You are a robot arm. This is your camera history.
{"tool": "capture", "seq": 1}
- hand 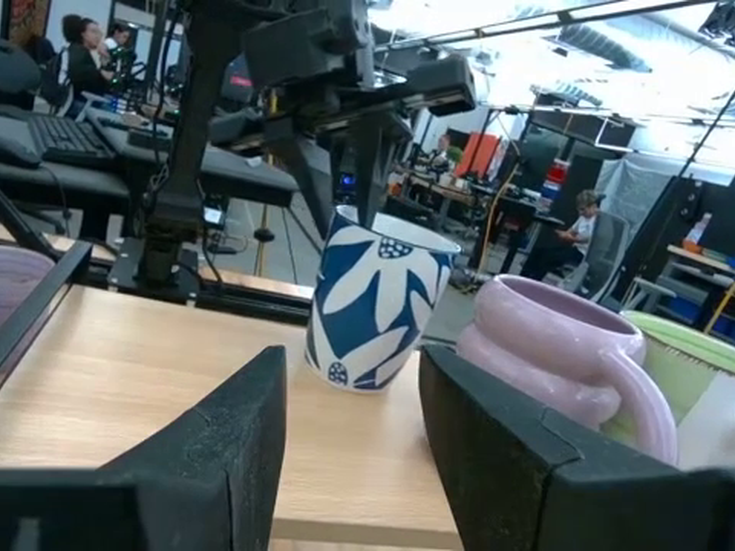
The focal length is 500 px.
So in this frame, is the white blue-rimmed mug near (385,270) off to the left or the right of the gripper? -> right
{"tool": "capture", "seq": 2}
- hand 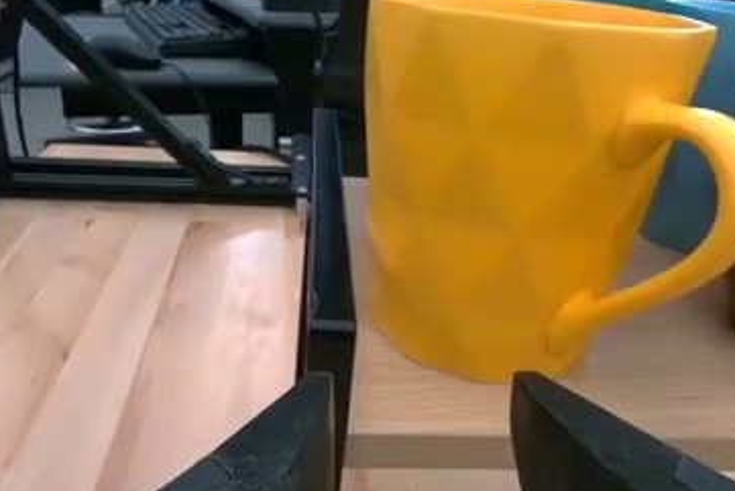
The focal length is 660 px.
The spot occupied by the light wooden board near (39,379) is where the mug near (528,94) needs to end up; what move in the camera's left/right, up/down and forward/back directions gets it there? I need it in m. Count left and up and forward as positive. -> (+0.239, -0.102, +0.266)
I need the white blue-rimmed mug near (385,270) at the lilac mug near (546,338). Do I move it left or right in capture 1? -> right
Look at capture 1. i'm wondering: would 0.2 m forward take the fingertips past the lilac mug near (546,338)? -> yes
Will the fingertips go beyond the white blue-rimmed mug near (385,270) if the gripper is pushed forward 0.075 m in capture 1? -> no
